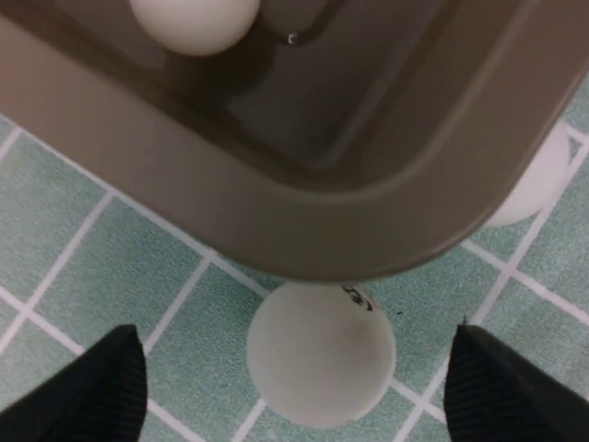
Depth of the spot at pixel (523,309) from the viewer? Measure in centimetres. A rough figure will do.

18 centimetres.

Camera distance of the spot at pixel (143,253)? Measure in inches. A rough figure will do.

Somewhere near 7 inches.

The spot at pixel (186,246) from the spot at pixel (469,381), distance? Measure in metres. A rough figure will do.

~0.11 metres

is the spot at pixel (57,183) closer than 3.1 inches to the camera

No.

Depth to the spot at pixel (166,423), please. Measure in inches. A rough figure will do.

Roughly 7 inches from the viewpoint.

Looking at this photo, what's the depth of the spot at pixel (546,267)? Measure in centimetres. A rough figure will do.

18 centimetres or so.

